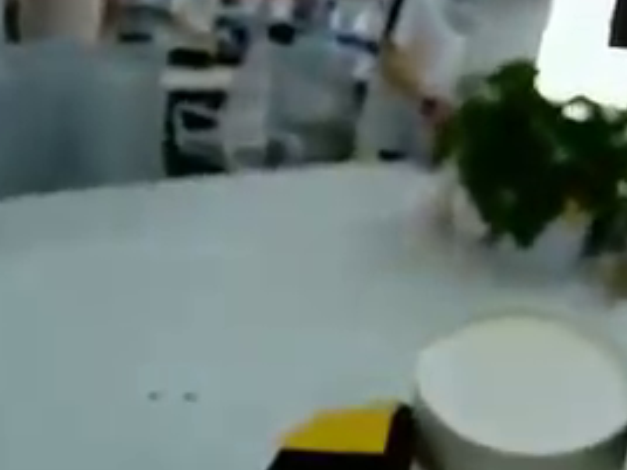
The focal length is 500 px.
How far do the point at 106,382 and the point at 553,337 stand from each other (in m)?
0.418

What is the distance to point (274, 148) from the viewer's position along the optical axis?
2.012 metres

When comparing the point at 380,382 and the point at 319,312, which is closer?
the point at 380,382

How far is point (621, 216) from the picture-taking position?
25.03 inches

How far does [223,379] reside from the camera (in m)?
0.444

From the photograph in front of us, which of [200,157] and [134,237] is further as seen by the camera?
[200,157]

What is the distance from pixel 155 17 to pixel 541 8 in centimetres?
405.6

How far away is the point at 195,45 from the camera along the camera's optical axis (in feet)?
12.213

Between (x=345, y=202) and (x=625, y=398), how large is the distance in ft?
2.884

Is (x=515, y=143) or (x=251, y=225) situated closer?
(x=515, y=143)

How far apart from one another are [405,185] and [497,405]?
3.431ft

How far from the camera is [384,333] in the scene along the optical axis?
535 millimetres

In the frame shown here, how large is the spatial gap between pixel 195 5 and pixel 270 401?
3877 millimetres

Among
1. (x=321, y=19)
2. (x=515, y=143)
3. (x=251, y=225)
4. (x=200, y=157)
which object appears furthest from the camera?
(x=321, y=19)

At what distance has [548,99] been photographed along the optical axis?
622 mm

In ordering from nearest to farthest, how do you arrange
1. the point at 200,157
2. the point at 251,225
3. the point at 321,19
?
1. the point at 251,225
2. the point at 200,157
3. the point at 321,19

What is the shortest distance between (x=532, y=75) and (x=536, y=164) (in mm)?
180

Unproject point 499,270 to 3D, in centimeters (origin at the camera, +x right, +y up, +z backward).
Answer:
(27.5, -5.5, -70.7)

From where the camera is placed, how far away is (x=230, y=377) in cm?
44.8

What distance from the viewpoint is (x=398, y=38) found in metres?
1.396

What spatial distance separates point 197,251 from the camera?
2.278 ft

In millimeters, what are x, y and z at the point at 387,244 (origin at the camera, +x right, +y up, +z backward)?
(116, -14, -778)

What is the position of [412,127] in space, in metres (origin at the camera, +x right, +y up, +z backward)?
(0.294, 0.323, -1.455)
